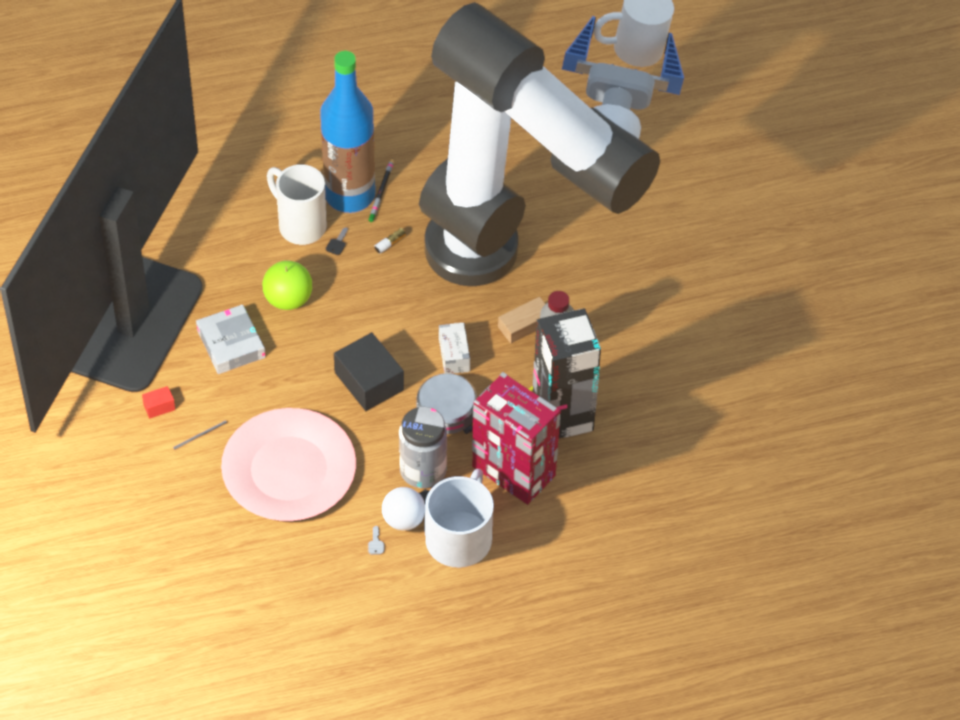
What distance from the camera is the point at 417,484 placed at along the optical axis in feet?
12.48

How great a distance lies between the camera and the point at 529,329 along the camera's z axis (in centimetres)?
395.7

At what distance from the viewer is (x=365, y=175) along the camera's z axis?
4.03 meters

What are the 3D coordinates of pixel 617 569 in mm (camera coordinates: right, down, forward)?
(187, 284, 3746)

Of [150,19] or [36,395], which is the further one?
[150,19]

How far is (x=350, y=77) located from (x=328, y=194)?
25.5cm

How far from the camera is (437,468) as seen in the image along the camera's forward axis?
378.0 cm

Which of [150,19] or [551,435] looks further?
[150,19]

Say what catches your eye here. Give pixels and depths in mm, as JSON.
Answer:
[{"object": "box", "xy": [230, 339], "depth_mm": 3923}]

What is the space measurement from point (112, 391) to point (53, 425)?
0.10 metres

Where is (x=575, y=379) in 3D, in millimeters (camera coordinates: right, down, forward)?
(130, 27, 3754)

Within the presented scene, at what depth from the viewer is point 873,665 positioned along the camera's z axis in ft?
12.03

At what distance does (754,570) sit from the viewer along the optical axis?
3748mm

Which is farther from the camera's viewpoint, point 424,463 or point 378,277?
point 378,277

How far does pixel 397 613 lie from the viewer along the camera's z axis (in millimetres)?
3701

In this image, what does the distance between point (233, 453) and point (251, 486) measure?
57 millimetres

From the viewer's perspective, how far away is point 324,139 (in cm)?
398.0

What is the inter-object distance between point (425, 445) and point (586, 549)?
26.4cm
